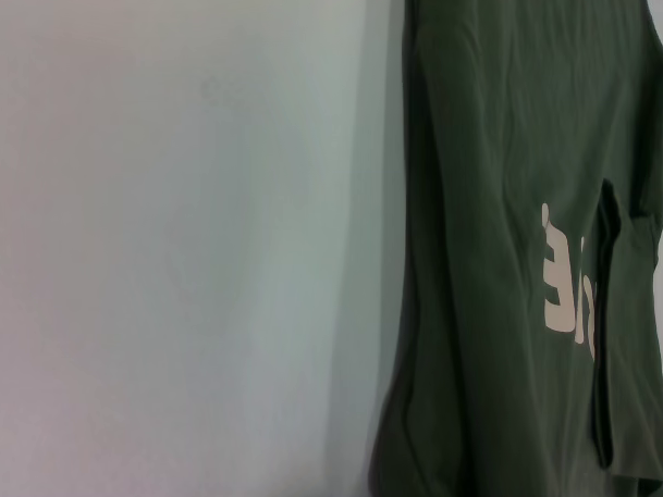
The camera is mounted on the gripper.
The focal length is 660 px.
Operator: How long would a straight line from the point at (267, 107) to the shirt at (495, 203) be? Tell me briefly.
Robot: Just about 75 millimetres.
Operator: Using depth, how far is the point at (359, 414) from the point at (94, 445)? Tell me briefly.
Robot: The distance is about 80 millimetres.
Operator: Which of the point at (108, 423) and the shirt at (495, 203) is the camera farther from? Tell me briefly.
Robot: The shirt at (495, 203) is deeper.
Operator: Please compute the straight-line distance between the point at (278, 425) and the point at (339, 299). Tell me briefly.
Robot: Straight line: 38 millimetres.
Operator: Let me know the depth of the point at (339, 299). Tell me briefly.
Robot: The point at (339, 299) sits about 168 millimetres away.
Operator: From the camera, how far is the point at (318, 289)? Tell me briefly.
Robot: About 161 millimetres.
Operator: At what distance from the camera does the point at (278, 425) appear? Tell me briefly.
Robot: It's about 143 millimetres away.
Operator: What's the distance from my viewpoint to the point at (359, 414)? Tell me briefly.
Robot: I'd estimate 170 millimetres.
